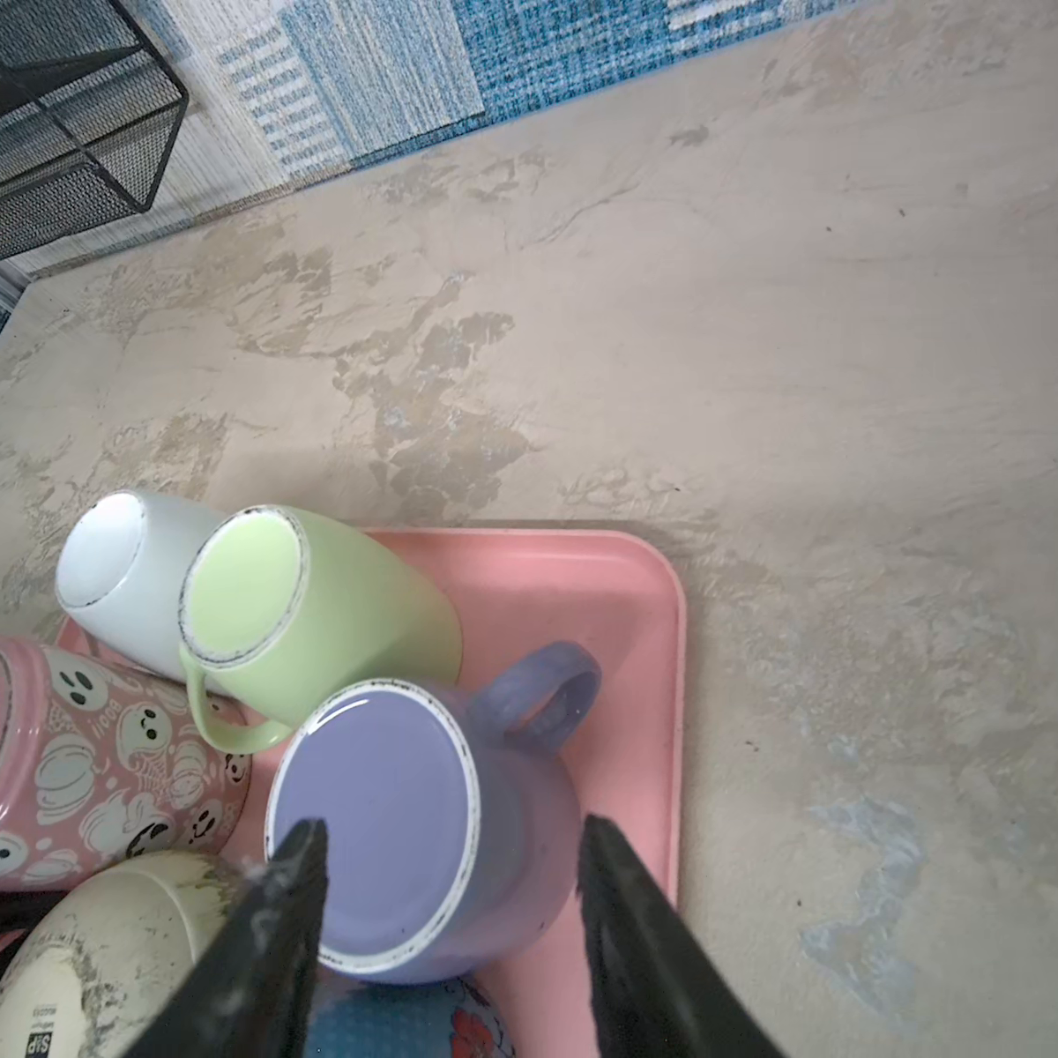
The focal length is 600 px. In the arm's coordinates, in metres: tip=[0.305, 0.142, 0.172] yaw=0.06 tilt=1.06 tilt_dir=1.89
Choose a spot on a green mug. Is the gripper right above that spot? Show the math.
Green mug: pixel (307, 611)
Where the gripper would land: (624, 880)
Error right in the image ≈ -0.073 m
Error up in the image ≈ 0.071 m
Image right, in the arm's axes = (cos(yaw), sin(yaw)) = (cos(0.06), sin(0.06)) = (0.998, 0.060)
Image up, in the arm's axes = (-sin(yaw), cos(yaw)) = (-0.060, 0.998)
Move = error right × image right + error up × image up = -0.073 × (0.998, 0.060) + 0.071 × (-0.060, 0.998) = (-0.077, 0.066) m
Target = tip + move = (0.305, 0.142) + (-0.077, 0.066) = (0.228, 0.208) m
Distance to move = √((-0.077)² + 0.066²) = 0.101 m
Lined up (within 0.02 m)? 0.101 ≥ 0.02, so no
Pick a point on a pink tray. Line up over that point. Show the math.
Pink tray: pixel (536, 585)
Where the gripper would land: (624, 880)
Error right in the image ≈ -0.022 m
Error up in the image ≈ 0.113 m
Image right, in the arm's axes = (cos(yaw), sin(yaw)) = (cos(0.06), sin(0.06)) = (0.998, 0.060)
Image up, in the arm's axes = (-sin(yaw), cos(yaw)) = (-0.060, 0.998)
Move = error right × image right + error up × image up = -0.022 × (0.998, 0.060) + 0.113 × (-0.060, 0.998) = (-0.029, 0.111) m
Target = tip + move = (0.305, 0.142) + (-0.029, 0.111) = (0.276, 0.253) m
Distance to move = √((-0.029)² + 0.111²) = 0.115 m
Lined up before the move (within 0.02 m)? 0.115 ≥ 0.02, so no
